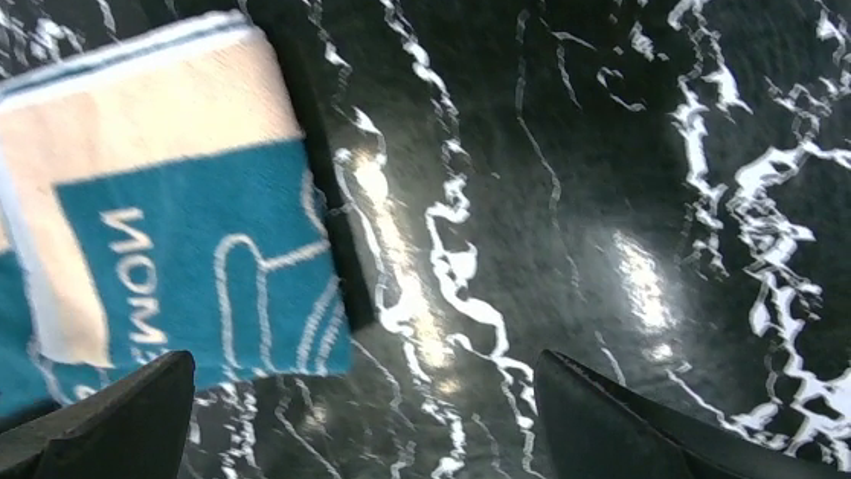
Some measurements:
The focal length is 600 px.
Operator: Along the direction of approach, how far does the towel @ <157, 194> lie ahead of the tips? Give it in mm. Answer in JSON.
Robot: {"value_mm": 162}
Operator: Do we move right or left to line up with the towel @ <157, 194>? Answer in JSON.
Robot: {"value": "left"}
